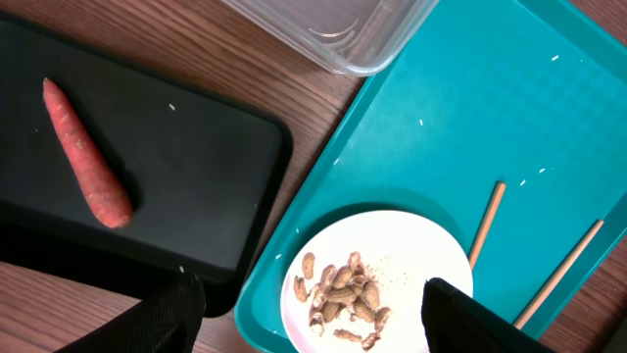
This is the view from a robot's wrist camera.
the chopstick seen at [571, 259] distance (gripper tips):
35.9 centimeters
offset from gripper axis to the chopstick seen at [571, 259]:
right: 26.8 centimeters / down: 14.8 centimeters
